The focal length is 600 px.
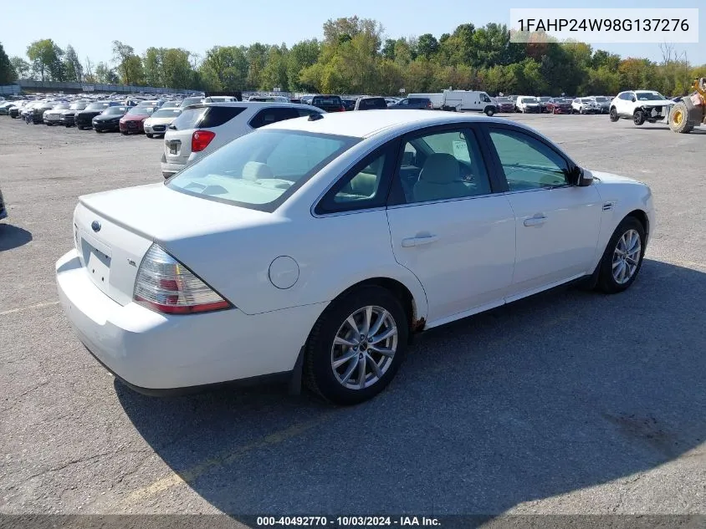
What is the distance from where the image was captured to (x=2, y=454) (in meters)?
3.07

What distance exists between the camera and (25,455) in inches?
120

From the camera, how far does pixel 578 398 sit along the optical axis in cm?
362

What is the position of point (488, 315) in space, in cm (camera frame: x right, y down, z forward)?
(103, 39, 454)

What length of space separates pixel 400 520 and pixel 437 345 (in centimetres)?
191

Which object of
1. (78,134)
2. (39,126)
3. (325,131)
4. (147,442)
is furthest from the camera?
(39,126)

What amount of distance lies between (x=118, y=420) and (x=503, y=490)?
2.12 m

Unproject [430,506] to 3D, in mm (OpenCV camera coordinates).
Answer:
(348, 1086, 2680)

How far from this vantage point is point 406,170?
148 inches

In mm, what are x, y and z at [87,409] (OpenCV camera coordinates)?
(-1552, 846, 3485)

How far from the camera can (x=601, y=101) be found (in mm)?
58142

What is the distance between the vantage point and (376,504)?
2.69 meters

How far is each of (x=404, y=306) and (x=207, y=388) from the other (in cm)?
136

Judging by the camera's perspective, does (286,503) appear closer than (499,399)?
Yes

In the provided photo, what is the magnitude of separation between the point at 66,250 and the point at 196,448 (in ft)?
15.6

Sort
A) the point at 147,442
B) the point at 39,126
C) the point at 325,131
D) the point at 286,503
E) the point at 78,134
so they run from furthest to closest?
the point at 39,126 → the point at 78,134 → the point at 325,131 → the point at 147,442 → the point at 286,503

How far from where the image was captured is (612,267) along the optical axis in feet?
17.2

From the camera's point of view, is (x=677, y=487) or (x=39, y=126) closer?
(x=677, y=487)

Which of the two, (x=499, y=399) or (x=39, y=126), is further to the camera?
(x=39, y=126)

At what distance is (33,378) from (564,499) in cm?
324

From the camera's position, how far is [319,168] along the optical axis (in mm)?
3484

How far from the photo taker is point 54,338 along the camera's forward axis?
4.44m

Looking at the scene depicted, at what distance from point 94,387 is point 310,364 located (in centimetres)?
147
